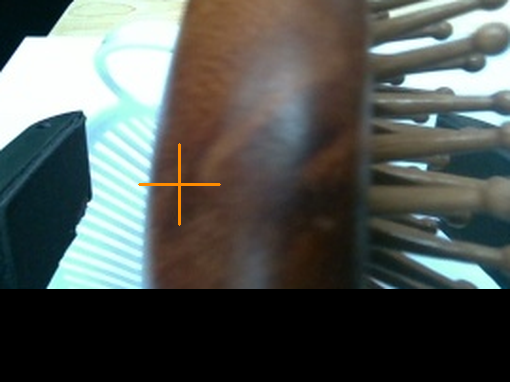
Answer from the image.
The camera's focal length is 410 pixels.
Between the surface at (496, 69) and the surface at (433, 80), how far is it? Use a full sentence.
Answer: The surface at (433, 80) and the surface at (496, 69) sit about 0.031 metres from each other.
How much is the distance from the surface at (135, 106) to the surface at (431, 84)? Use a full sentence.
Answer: Measured in 3D, the distance from the surface at (135, 106) to the surface at (431, 84) is 0.168 metres.
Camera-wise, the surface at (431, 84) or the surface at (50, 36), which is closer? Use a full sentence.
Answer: In the depth comparison of the surface at (431, 84) and the surface at (50, 36), the closer one is the surface at (431, 84).
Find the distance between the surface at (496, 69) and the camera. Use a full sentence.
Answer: Along the camera's viewing axis, the surface at (496, 69) is 0.232 metres out.
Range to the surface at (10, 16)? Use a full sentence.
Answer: The depth of the surface at (10, 16) is 1.046 metres.
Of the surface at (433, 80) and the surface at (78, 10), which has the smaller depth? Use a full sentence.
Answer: When the surface at (433, 80) and the surface at (78, 10) are compared by distance to the camera, the closer is the surface at (433, 80).
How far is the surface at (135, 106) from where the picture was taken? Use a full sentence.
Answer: The surface at (135, 106) appears at a camera distance of 0.194 metres.
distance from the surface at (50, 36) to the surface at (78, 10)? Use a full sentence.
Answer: Taking depth into account, the surface at (50, 36) and the surface at (78, 10) are 0.052 metres apart.
